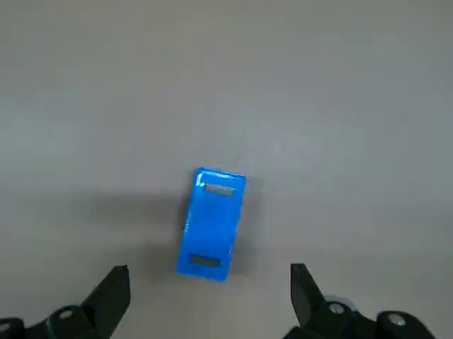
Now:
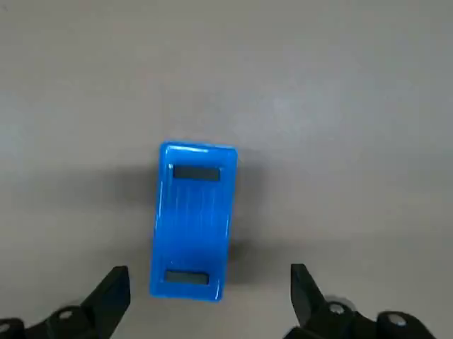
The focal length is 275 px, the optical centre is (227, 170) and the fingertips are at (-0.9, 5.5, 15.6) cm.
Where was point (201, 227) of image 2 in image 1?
[217, 228]
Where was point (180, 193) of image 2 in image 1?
[206, 204]
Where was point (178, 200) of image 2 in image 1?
[204, 208]
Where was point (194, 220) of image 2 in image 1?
[214, 223]
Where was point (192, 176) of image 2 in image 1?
[215, 193]
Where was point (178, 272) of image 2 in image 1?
[198, 257]
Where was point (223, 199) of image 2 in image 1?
[234, 210]
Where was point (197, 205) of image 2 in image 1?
[217, 213]
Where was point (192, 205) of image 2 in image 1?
[212, 213]
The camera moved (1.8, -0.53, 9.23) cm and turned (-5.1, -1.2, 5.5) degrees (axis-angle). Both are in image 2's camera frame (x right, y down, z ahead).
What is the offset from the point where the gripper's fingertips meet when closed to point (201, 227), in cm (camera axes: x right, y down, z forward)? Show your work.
Same point in image 1: (217, 228)
Lens distortion: small
With the camera's turn undone = (217, 228) rotated by (5.1, 1.2, -5.5) degrees = (227, 203)
Disparity in x = 227 - 201 = 26 px
Pixels from centre = 227 - 227 = 0 px
Depth = (focal length × move right - pixels from centre × move ahead) / disparity = (275 × 1.8 - 0 × 9.23) / 26 = (495 - 0) / 26 = 495 / 26 = 19.0 cm
Right of the camera = (x - centre x) × depth / focal length = (201 - 227) × 19.0 / 275 = -1.8 cm
Down from the camera = (y - centre y) × depth / focal length = (227 - 170) × 19.0 / 275 = 3.9 cm
Offset = (right, down, depth) - fingertips = (-1.8, 3.9, 19.0) - (-0.9, 5.5, 15.6) = (-0.9, -1.6, 3.4) cm
Is that point where the fingertips would close? no
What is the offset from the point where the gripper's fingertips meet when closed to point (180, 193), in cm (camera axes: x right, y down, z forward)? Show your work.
Same point in image 1: (206, 204)
Lens distortion: small
With the camera's turn undone = (206, 204) rotated by (5.1, 1.2, -5.5) degrees = (214, 181)
Disparity in x = 214 - 180 = 34 px
Pixels from centre = 214 - 227 = -13 px
Depth = (focal length × move right - pixels from centre × move ahead) / disparity = (275 × 1.8 - (-13) × 9.23) / 34 = (495 - (-119.99)) / 34 = 614.99 / 34 = 18.1 cm
Right of the camera = (x - centre x) × depth / focal length = (180 - 227) × 18.1 / 275 = -3.1 cm
Down from the camera = (y - centre y) × depth / focal length = (193 - 170) × 18.1 / 275 = 1.5 cm
Offset = (right, down, depth) - fingertips = (-3.1, 1.5, 18.1) - (-0.9, 5.5, 15.6) = (-2.2, -4.0, 2.5) cm
Is that point where the fingertips would close? no
